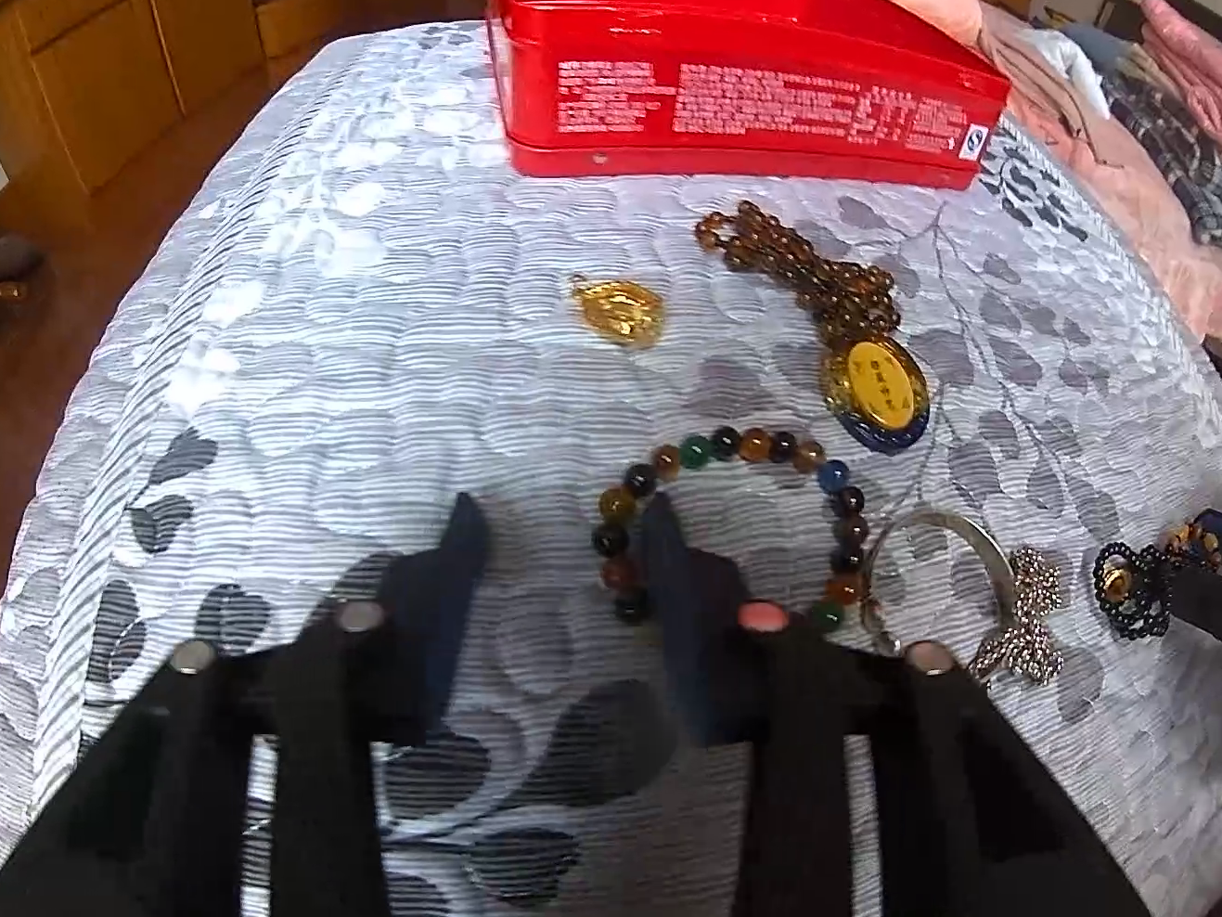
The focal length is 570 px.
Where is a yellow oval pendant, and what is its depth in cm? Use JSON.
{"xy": [623, 312], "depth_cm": 16.0}
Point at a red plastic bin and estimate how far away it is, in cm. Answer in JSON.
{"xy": [634, 52], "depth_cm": 17.2}
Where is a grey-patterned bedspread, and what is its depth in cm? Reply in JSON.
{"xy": [355, 337], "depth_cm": 15.8}
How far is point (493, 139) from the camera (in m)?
0.230
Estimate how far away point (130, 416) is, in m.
0.135
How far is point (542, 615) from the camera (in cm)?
11.2
